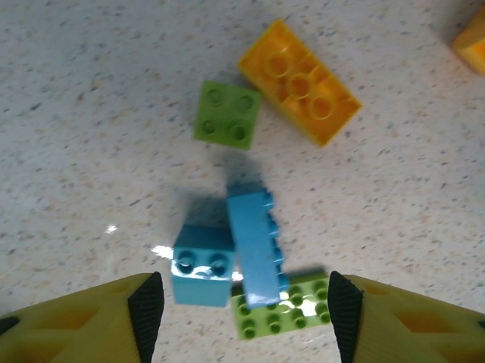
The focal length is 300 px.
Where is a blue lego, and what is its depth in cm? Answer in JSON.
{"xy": [202, 262], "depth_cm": 14.5}
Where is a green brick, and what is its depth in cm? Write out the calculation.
Pixel: (228, 107)
Endpoints: (221, 144), (233, 85)
Size in the image = sqrt((233 - 221)^2 + (144 - 85)^2) = 60 px
True size ≈ 3.1 cm
Depth = focal length * true size / size in the image = 300 * 3.1 / 60 = 15.5 cm
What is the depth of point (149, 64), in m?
0.168
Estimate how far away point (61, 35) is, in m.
0.163
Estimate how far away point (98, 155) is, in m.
0.173
